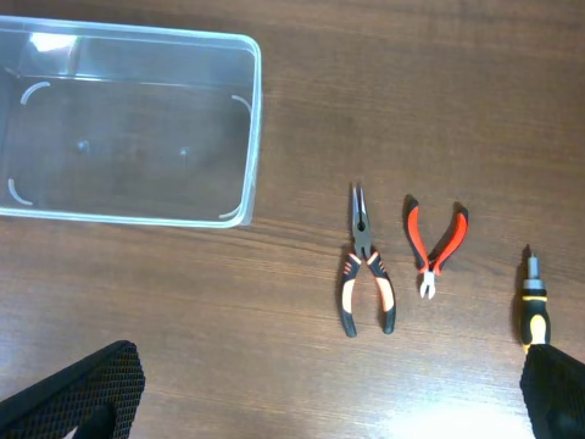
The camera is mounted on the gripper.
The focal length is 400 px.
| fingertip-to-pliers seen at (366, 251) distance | 0.35 m |
